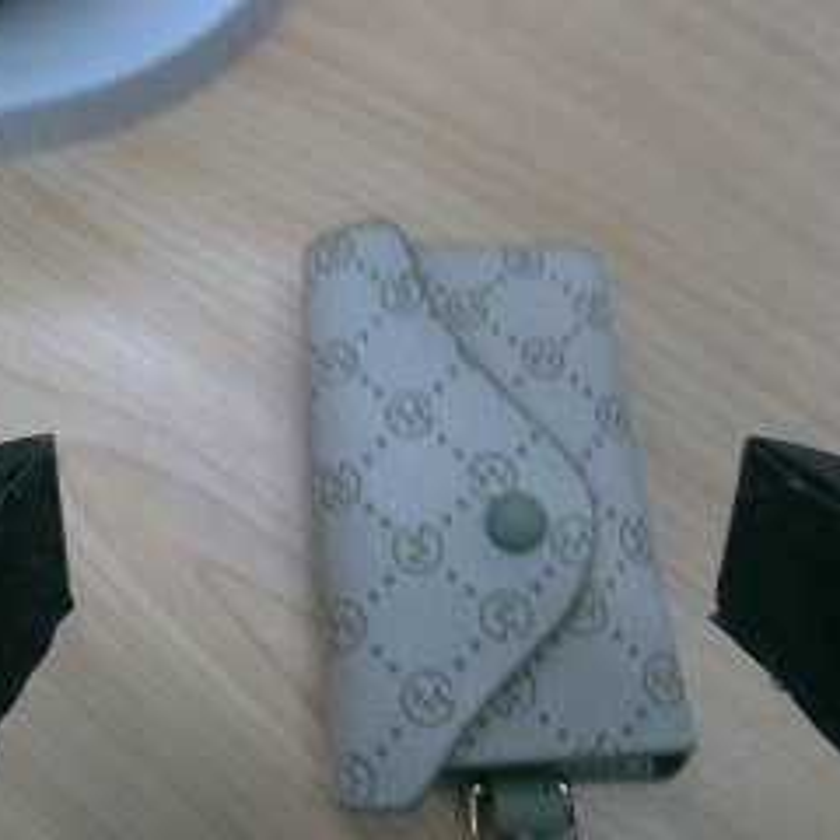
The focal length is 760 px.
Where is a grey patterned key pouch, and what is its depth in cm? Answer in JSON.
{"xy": [502, 673], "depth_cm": 12.1}
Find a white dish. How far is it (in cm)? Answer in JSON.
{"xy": [8, 78], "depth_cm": 17.3}
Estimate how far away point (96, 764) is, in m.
0.139
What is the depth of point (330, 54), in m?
0.197
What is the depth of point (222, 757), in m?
0.140
